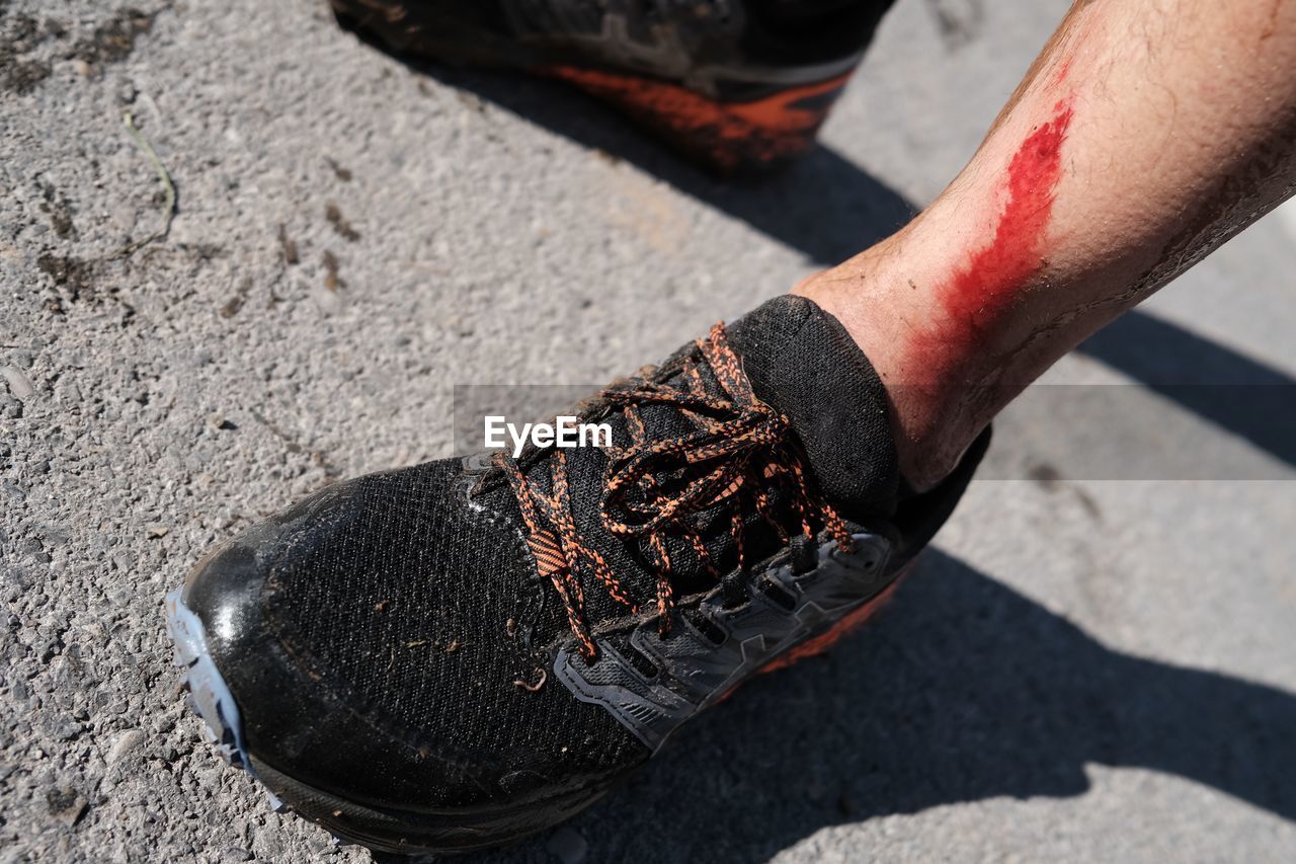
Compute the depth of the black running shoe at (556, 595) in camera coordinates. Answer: 41.3 centimeters.
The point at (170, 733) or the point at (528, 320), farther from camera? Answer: The point at (528, 320).
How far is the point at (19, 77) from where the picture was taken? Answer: 50.1 centimeters.
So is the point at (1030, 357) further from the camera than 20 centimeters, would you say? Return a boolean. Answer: True
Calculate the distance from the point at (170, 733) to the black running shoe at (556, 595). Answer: 13.0 centimeters.
